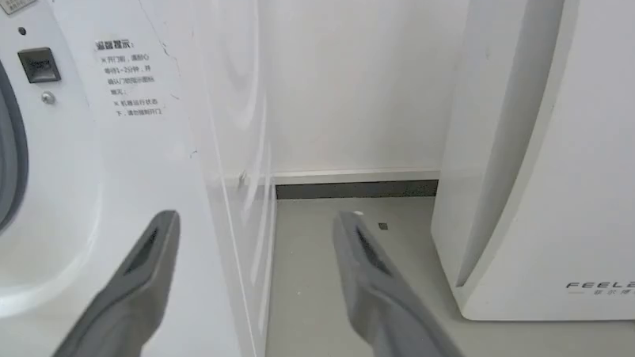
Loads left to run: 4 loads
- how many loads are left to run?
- 4 loads
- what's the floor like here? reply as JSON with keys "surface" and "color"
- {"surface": "smooth floor", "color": "grey"}
- Checking: how far is the point at <218, 5> from my camera right now?
- about 33.3 centimetres
- The point at <233, 268> or the white appliance at <601, 116>: which one is farther away from the camera?
- the white appliance at <601, 116>
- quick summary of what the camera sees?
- Two gripper fingers point toward a gap of grey floor between two white machines, with a pale wall behind.
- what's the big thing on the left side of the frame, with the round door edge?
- a white front-loading washer or dryer
